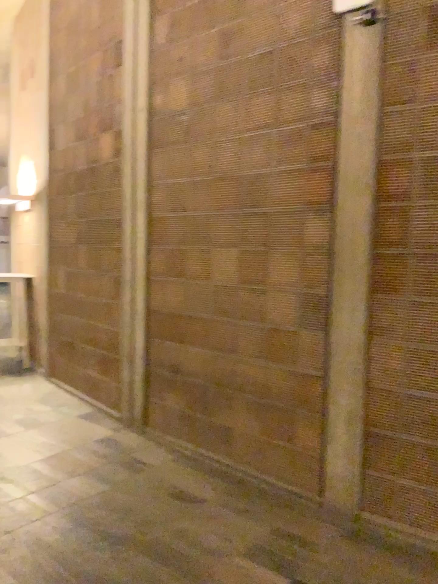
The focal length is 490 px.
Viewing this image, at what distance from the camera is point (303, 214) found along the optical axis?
9.78 feet

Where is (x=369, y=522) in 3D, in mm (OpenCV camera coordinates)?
(847, 1314, 2760)

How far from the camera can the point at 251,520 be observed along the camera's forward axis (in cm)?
279

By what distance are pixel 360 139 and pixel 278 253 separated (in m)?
0.83

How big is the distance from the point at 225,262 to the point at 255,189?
1.78 ft

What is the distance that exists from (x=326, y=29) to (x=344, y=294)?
60.3 inches

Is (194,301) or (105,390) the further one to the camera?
(105,390)

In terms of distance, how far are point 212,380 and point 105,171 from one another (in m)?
2.22

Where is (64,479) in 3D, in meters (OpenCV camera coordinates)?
(-1.03, 1.24, 3.21)

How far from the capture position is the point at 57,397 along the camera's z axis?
4922 millimetres

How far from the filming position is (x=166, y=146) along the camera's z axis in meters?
3.77

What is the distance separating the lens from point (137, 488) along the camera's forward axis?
312 cm

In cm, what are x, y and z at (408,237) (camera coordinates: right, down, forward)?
(100, -28, 260)

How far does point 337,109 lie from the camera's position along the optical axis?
110 inches

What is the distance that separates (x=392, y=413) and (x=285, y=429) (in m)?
0.73

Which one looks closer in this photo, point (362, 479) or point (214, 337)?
point (362, 479)

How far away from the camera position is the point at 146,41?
12.8 ft

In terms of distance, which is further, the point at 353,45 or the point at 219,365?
the point at 219,365

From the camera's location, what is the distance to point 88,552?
8.05ft

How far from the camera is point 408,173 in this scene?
258cm

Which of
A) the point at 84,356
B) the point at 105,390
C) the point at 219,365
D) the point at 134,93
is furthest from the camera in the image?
the point at 84,356

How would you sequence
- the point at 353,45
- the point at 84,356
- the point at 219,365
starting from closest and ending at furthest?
the point at 353,45 → the point at 219,365 → the point at 84,356

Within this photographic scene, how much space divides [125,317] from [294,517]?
7.01ft
